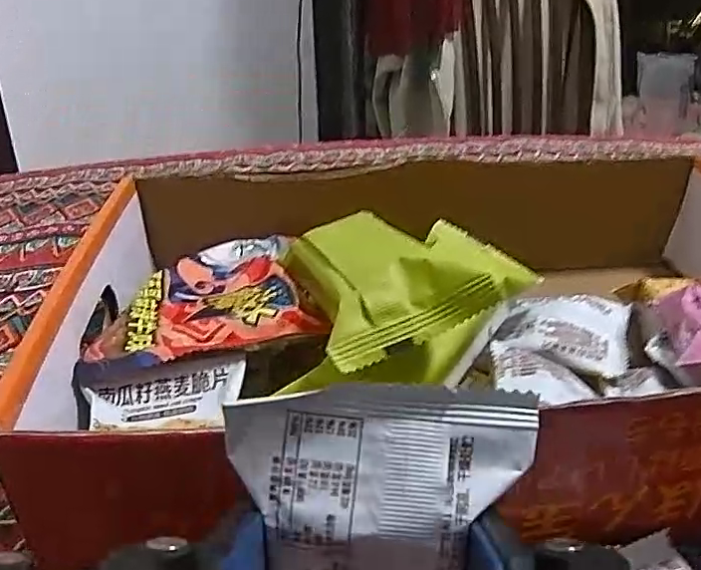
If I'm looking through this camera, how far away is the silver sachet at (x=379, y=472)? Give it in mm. 139
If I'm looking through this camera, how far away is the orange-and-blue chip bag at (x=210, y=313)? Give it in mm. 302
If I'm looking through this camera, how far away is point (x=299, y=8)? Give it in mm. 1814
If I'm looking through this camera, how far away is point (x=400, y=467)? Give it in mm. 139
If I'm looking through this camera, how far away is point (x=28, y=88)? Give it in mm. 1342
